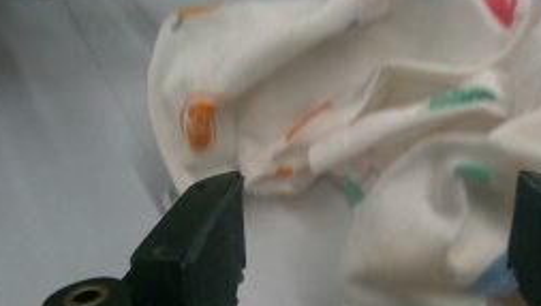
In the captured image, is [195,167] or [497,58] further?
[195,167]

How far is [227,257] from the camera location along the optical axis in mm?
89

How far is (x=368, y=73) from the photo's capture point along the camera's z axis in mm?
181

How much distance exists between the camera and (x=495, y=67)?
0.16 metres

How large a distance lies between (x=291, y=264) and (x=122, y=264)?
6.5 cm

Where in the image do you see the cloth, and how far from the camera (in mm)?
(418, 285), 126 mm

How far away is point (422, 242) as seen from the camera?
12.1 cm

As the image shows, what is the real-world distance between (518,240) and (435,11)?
0.11 metres

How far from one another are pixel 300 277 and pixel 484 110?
89 millimetres

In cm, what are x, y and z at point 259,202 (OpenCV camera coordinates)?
(-0.4, 2.1, 19.7)

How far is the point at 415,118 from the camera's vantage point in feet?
0.51

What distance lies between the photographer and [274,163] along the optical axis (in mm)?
175

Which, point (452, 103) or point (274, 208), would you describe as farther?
point (274, 208)

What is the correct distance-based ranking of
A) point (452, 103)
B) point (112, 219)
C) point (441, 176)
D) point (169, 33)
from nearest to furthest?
point (441, 176)
point (452, 103)
point (169, 33)
point (112, 219)

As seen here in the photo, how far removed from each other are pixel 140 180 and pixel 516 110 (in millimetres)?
156

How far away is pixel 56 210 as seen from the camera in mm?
208

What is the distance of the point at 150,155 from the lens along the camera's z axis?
0.22 m

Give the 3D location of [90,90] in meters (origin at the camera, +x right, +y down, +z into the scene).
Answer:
(-0.092, -0.032, 0.259)
